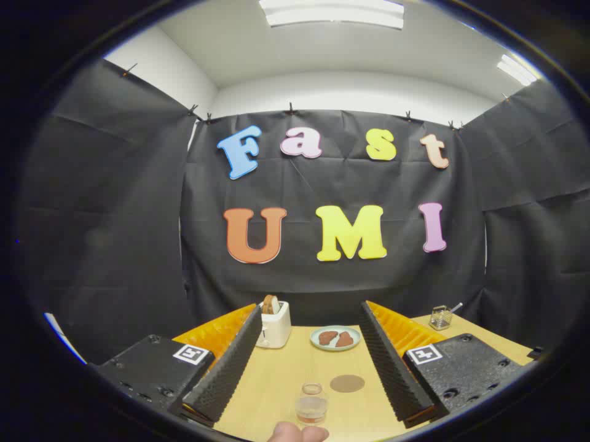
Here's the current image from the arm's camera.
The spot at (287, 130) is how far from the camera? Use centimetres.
Its depth is about 113.4 centimetres.

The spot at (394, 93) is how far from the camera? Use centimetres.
Its depth is about 132.2 centimetres.

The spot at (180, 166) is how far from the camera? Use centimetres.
Its depth is about 97.9 centimetres.

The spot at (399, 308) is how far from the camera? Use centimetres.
Its depth is about 83.3 centimetres.

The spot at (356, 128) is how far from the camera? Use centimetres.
Its depth is about 110.3 centimetres.

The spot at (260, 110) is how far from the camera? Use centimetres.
Its depth is about 123.0 centimetres.

